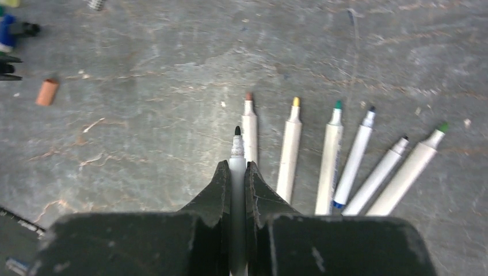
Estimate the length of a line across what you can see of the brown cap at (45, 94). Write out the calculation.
Physical span ≈ 3.4 cm
Edge pixels: (42, 105), (52, 78)
Span in the image = √((52 − 42)² + (105 − 78)²) = 29 px
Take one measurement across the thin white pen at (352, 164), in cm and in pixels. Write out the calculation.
Physical span ≈ 8.7 cm
Edge pixels: (337, 207), (373, 106)
Span in the image = √((373 − 337)² + (207 − 106)²) = 107 px
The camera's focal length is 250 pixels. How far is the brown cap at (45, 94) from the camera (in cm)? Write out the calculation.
Distance from the camera = focal length × physical span ÷ span in the image = 250 × 3.4 ÷ 29 = 29.3 cm
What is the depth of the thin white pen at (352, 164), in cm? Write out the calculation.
Distance from the camera = focal length × physical span ÷ span in the image = 250 × 8.7 ÷ 107 = 20.3 cm
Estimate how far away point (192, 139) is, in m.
0.244
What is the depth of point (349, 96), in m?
0.200
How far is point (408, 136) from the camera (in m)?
0.193
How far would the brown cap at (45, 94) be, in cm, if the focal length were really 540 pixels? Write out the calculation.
Distance from the camera = focal length × physical span ÷ span in the image = 540 × 3.4 ÷ 29 = 63.3 cm
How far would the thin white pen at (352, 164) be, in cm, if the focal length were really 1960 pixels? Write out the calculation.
Distance from the camera = focal length × physical span ÷ span in the image = 1960 × 8.7 ÷ 107 = 159.4 cm
